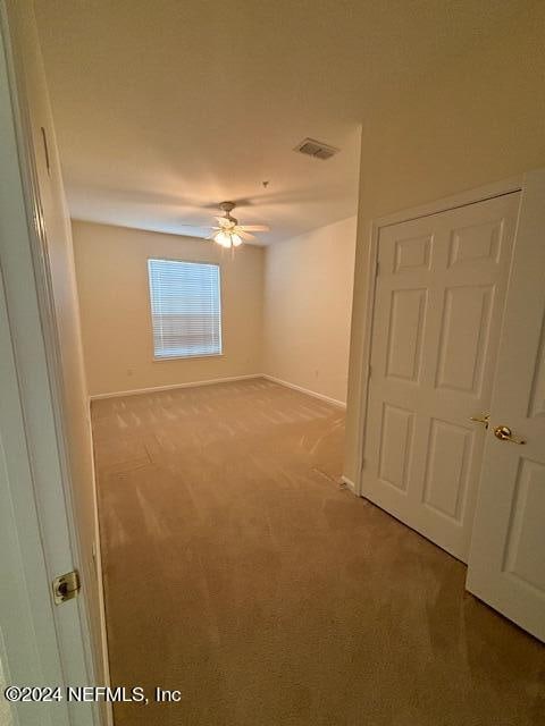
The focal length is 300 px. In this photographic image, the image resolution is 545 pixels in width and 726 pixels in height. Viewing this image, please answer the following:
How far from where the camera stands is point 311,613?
150 cm

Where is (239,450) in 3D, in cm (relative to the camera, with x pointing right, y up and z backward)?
(-35, -93, -317)

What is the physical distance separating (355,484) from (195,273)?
14.7ft

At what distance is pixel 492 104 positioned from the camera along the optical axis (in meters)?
1.44

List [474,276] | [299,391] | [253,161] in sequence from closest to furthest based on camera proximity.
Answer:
[474,276] → [253,161] → [299,391]

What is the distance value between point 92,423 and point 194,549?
8.76ft

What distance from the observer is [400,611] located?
1.51 m

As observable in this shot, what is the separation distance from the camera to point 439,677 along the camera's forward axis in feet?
4.09

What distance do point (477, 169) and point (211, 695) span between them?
2652 millimetres

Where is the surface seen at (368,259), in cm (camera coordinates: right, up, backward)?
(68, 74, -213)

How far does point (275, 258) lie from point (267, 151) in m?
3.33

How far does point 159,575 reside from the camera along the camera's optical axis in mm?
1714

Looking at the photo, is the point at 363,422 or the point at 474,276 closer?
the point at 474,276

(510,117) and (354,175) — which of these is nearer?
(510,117)

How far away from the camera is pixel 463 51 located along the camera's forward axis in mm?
1504

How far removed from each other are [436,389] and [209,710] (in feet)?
5.98

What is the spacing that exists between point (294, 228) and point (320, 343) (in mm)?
1865

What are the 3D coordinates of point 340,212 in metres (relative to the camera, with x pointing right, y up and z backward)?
(0.89, 1.99, -3.97)

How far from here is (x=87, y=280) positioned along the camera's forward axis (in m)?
4.57

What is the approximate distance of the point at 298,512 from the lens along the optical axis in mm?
2240

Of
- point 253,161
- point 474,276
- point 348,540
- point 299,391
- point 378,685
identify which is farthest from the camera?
point 299,391

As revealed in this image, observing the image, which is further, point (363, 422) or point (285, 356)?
point (285, 356)

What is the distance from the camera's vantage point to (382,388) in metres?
2.15
